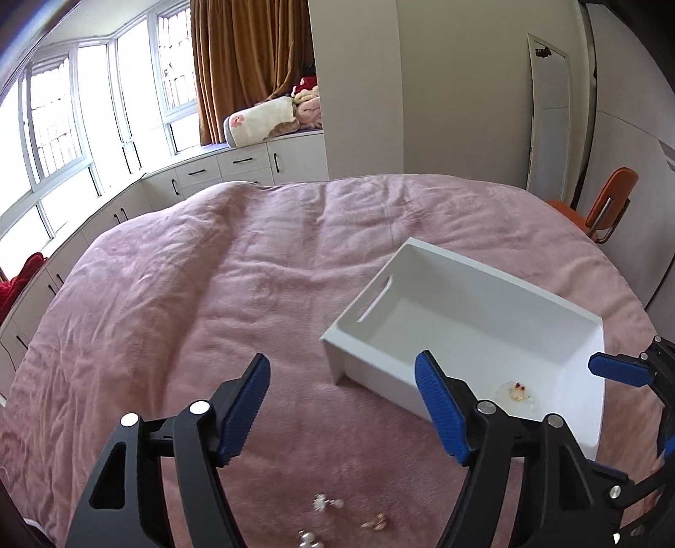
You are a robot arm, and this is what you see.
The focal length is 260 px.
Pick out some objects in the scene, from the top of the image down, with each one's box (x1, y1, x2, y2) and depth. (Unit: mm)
1. red cloth: [292, 76, 318, 97]; 1236 mm
2. white rolled blanket: [224, 97, 300, 147]; 1226 mm
3. white cabinet: [267, 134, 328, 185]; 1410 mm
4. white cabinet: [216, 143, 270, 180]; 1405 mm
5. white cabinet: [175, 156, 221, 199]; 1454 mm
6. white cabinet: [223, 167, 274, 187]; 1501 mm
7. white cabinet: [142, 169, 184, 211]; 1487 mm
8. white storage box: [321, 238, 604, 459]; 289 mm
9. silver earring: [313, 494, 344, 512]; 189 mm

